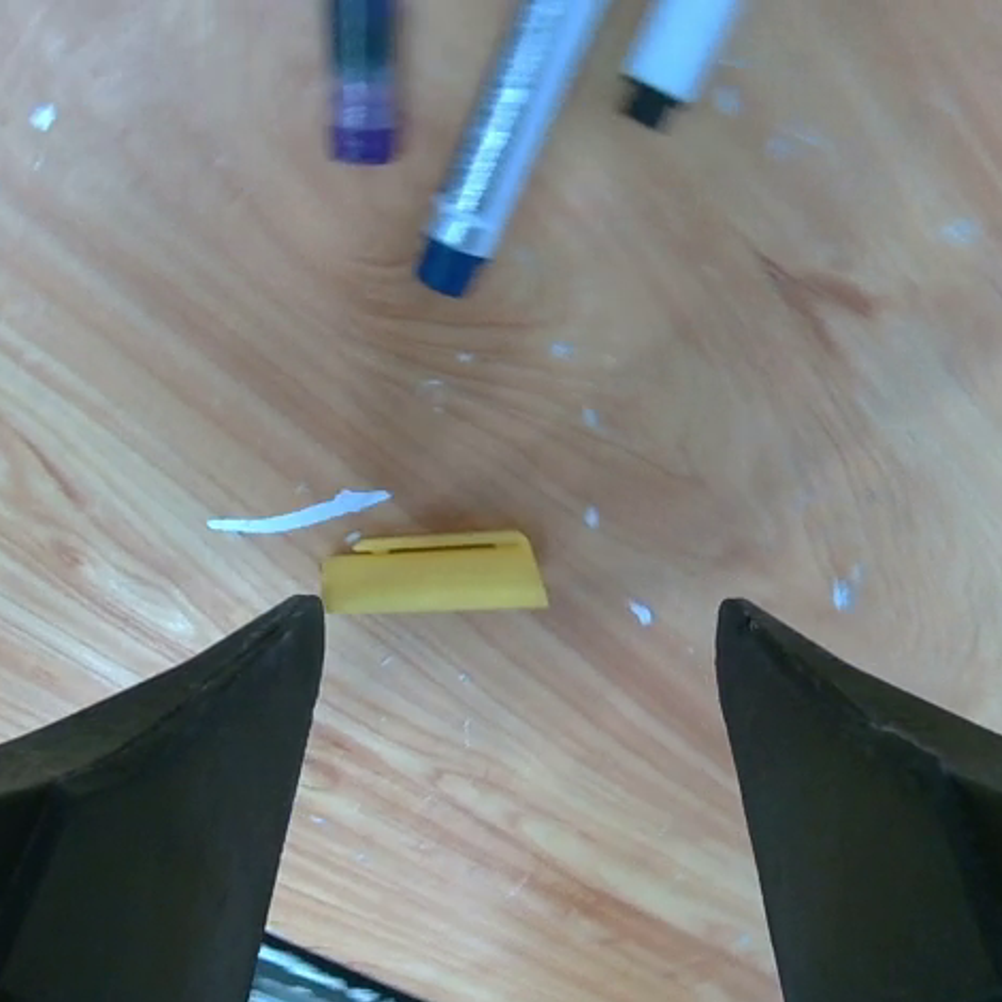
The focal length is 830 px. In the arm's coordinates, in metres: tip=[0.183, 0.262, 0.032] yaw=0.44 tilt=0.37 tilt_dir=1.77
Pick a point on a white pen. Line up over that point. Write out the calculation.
White pen: pixel (553, 33)
Going straight down, the gripper lands at: (486, 589)
Gap right in the picture ≈ 0.011 m
Gap up in the picture ≈ 0.091 m
Picture right, in the arm's axes = (cos(yaw), sin(yaw)) = (cos(0.44), sin(0.44)) = (0.905, 0.426)
Picture up, in the arm's axes = (-sin(yaw), cos(yaw)) = (-0.426, 0.905)
Move = gap right × picture right + gap up × picture up = 0.011 × (0.905, 0.426) + 0.091 × (-0.426, 0.905) = (-0.029, 0.087) m
Goal = tip + move = (0.183, 0.262) + (-0.029, 0.087) = (0.154, 0.349) m
Length of the move = √((-0.029)² + 0.087²) = 0.092 m
Lined up to begin with (within 0.02 m)? 0.092 ≥ 0.02, so no
